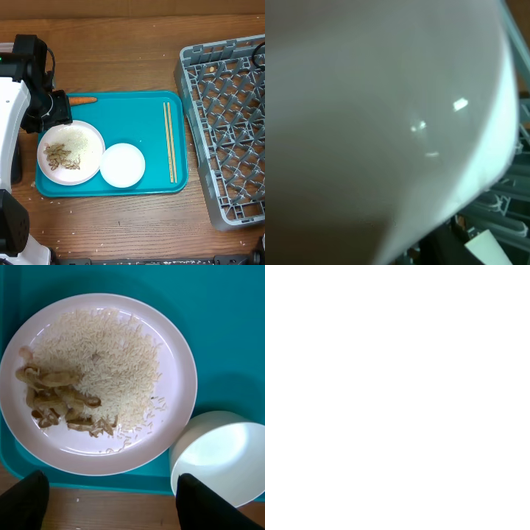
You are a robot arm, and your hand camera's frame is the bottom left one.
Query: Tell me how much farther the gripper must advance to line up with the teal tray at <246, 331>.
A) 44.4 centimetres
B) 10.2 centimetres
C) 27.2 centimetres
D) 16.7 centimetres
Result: D
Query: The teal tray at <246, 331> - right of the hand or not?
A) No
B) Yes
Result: B
